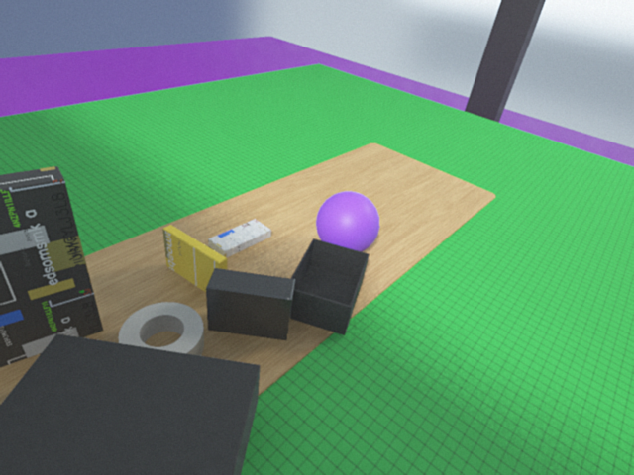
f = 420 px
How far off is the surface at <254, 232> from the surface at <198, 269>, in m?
0.09 metres

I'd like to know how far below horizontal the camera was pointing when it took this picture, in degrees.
35 deg

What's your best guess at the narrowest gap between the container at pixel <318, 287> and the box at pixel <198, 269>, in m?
0.05 metres

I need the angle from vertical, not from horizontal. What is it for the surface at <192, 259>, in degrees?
0 deg

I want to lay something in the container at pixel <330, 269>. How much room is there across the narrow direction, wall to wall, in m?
0.05 metres

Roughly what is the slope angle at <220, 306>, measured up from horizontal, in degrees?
90 deg

